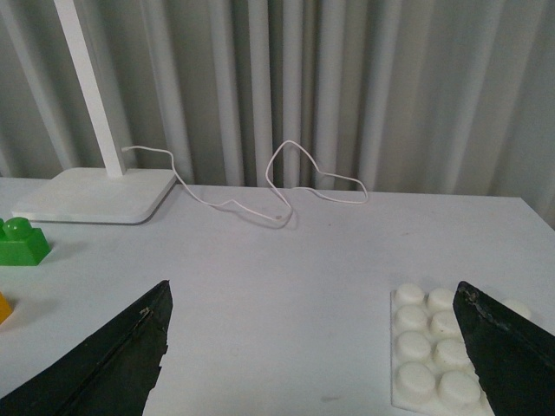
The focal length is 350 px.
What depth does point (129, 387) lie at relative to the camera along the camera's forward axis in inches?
3.04

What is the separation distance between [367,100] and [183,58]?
0.978ft

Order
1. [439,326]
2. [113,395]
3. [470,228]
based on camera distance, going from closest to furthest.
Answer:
[113,395]
[439,326]
[470,228]

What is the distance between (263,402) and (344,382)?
7.0 cm

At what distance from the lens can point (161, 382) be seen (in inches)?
11.33

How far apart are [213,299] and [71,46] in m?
0.422

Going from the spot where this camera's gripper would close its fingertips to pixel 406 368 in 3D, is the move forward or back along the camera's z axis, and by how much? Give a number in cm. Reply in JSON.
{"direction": "forward", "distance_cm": 18.4}

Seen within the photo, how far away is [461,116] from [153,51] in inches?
19.07

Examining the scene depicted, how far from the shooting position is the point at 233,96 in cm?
54.8

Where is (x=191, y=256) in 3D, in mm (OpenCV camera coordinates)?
(-108, 55, 431)

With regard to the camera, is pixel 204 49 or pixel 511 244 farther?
pixel 204 49

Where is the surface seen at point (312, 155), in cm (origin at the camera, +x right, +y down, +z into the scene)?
(5.8, -9.5, 57.9)

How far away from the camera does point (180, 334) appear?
330mm

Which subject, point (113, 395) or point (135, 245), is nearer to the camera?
point (113, 395)

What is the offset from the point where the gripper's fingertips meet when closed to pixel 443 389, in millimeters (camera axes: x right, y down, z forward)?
(123, 117, 169)

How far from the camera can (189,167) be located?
0.618m

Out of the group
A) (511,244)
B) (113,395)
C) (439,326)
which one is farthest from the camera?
(511,244)

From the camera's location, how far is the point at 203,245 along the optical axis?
450 millimetres

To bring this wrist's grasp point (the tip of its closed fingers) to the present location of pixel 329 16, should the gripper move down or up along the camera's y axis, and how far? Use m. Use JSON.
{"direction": "up", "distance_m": 0.288}

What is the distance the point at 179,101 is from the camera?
56.4 centimetres

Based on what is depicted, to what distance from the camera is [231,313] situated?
35.2 centimetres

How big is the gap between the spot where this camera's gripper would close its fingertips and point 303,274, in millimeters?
306

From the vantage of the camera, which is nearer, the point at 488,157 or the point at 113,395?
the point at 113,395

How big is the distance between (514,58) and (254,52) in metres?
0.368

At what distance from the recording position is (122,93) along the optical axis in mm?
580

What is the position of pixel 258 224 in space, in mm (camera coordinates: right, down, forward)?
(-27, 17, 493)

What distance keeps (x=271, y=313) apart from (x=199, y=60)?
1.358 ft
